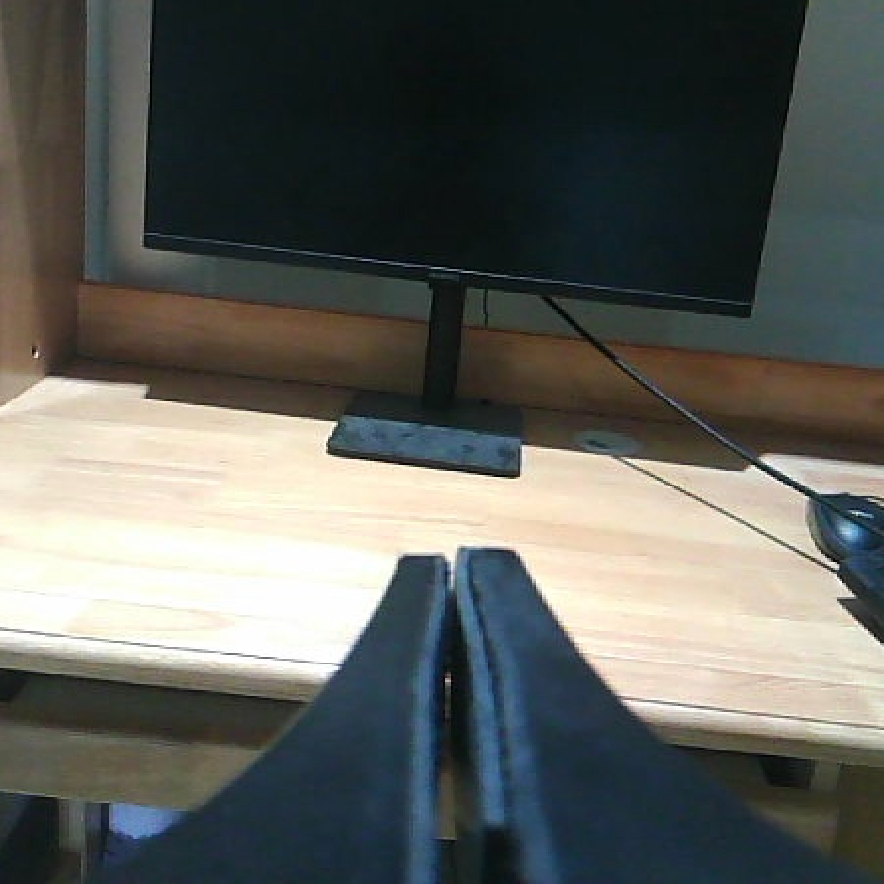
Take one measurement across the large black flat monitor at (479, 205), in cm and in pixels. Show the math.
True size: about 56.0 cm
Edge pixels: (145, 205), (770, 205)
Apparent size = 770 - 145 = 625 px
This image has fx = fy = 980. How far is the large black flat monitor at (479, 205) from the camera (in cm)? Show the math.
Depth = focal length * true size / apparent size = 980 * 56.0 / 625 = 87.8 cm
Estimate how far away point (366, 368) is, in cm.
104.4
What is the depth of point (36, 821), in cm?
120.7
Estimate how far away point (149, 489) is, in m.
0.75
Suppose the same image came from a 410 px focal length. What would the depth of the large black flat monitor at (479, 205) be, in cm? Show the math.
Depth = focal length * true size / apparent size = 410 * 56.0 / 625 = 36.7 cm
